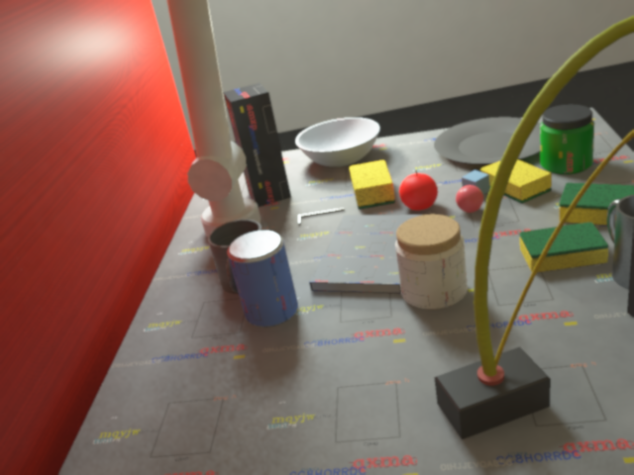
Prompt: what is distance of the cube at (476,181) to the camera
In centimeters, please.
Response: 105.7 cm

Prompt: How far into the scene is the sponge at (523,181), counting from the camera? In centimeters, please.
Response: 102.7 cm

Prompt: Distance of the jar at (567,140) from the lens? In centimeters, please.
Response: 105.2 cm

